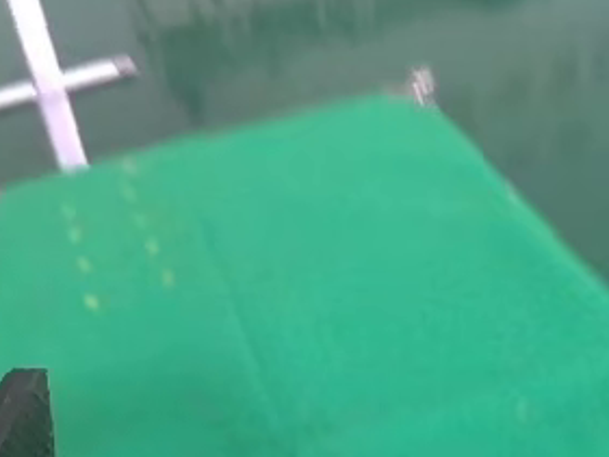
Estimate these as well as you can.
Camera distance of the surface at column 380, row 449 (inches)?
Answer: 33 inches.
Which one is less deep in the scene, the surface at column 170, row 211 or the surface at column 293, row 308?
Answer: The surface at column 293, row 308.
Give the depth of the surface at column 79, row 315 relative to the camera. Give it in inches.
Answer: 41 inches.
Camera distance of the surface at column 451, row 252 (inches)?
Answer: 41 inches.
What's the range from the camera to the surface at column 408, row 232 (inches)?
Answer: 43 inches.
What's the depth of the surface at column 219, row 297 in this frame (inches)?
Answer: 41 inches.
